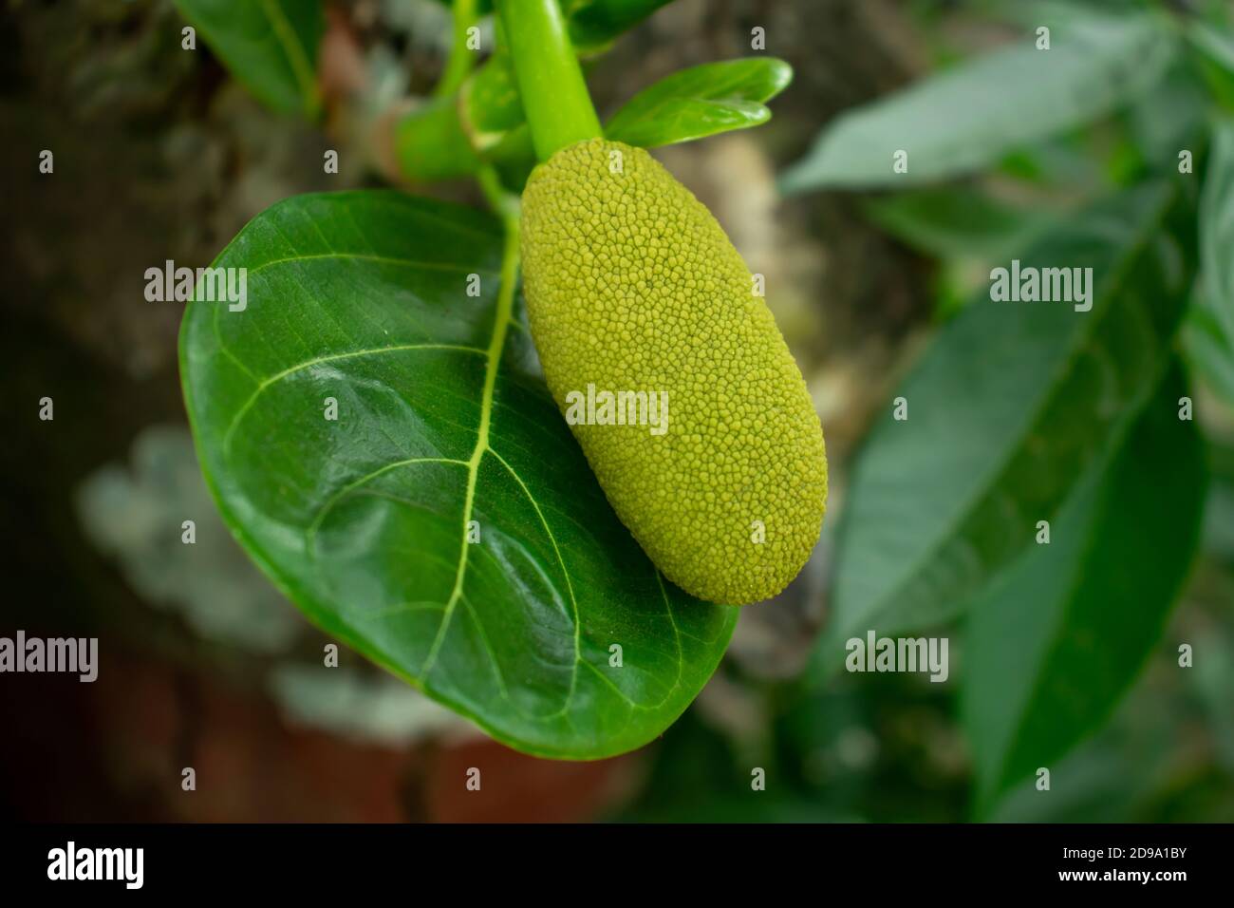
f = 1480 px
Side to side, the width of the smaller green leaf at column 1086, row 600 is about 2 in.
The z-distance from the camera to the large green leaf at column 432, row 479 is 11 in.
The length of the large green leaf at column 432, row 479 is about 5 in.
